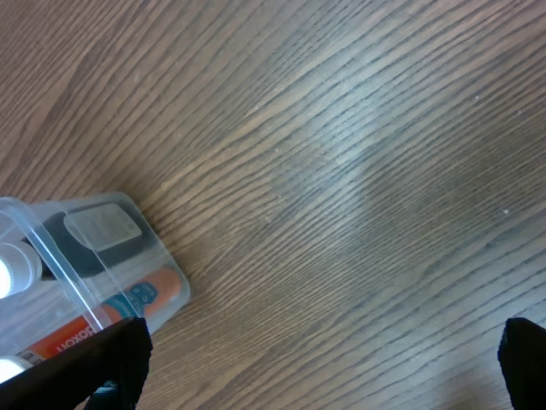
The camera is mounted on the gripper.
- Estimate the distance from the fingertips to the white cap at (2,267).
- 21.0 centimeters
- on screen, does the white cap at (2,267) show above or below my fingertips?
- above
